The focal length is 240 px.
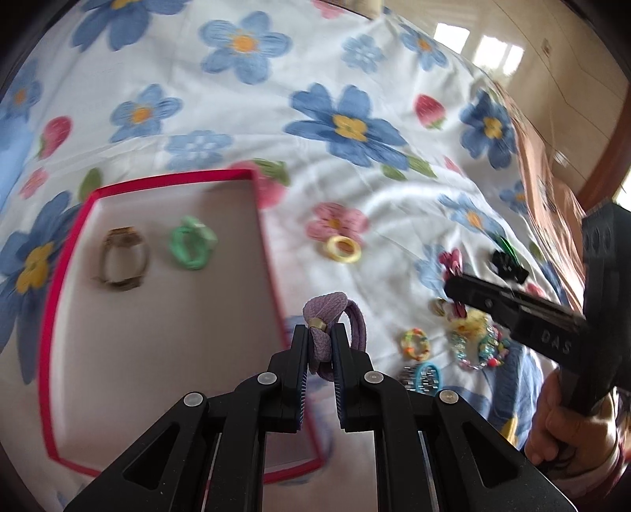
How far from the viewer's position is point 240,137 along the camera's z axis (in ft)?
1.152

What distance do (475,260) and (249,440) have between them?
37.8 cm

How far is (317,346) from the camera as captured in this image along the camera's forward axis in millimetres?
119

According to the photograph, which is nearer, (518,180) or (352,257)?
(352,257)

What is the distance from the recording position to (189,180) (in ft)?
0.775

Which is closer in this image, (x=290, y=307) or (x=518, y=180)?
(x=290, y=307)

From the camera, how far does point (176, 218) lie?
0.722 ft

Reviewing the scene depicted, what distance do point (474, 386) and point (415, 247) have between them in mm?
190

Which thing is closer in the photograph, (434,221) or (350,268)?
(350,268)

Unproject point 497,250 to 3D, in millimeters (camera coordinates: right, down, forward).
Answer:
(302, -33, 333)

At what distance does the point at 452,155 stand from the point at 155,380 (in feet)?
2.620

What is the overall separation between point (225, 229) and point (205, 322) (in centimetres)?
9.8

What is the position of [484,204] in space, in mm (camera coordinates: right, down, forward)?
(406, -159, 483)

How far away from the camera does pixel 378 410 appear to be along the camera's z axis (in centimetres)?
6.8

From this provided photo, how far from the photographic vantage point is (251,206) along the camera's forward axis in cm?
24.7

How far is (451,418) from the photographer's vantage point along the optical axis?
56 mm

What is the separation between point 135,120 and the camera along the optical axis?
0.916ft
